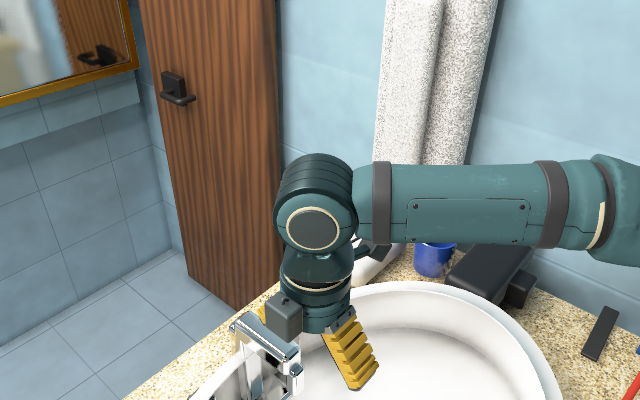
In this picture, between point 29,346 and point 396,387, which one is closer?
point 396,387

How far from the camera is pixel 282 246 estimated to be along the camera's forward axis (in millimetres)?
1808

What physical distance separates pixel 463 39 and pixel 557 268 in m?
0.57

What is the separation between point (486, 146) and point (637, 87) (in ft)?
1.04

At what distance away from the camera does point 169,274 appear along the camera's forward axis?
237.6 centimetres

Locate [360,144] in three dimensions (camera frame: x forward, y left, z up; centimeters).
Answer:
(137.7, -11.3, 15.5)

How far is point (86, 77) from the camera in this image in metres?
1.67

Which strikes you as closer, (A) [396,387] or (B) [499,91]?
(A) [396,387]

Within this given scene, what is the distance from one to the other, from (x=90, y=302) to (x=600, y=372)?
203.8 centimetres

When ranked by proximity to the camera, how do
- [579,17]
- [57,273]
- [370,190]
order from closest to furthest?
[370,190] < [579,17] < [57,273]

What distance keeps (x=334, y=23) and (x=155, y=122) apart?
1.12 m

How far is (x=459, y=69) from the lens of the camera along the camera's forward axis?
1.00m

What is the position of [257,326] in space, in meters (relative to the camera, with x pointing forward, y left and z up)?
(0.701, 0.089, -0.180)

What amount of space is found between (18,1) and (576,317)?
167.3cm

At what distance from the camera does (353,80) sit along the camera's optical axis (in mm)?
1296

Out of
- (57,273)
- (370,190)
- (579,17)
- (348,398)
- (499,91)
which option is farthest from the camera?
(57,273)

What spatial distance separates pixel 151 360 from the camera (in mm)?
1969

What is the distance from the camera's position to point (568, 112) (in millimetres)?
976

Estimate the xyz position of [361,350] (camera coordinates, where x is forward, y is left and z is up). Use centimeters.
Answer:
(49.3, -4.1, -15.0)

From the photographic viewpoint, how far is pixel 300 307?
1.480ft

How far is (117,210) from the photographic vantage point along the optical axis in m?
2.19

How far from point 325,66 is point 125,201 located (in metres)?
1.29

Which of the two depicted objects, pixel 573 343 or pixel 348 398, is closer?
pixel 348 398
